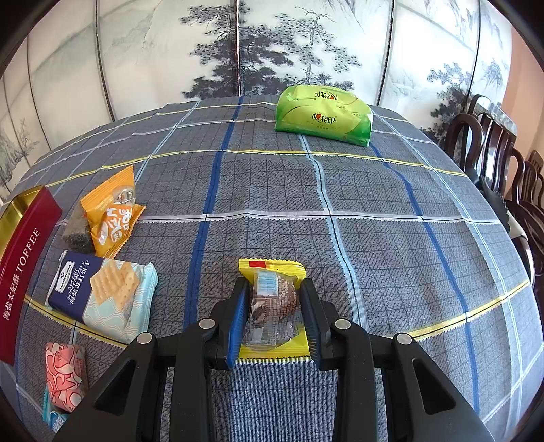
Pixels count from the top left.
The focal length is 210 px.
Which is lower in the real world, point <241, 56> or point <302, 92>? point <302, 92>
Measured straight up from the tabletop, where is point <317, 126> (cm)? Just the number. 2.0
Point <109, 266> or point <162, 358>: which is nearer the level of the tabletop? point <109, 266>
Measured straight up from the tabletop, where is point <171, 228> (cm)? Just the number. 0.0
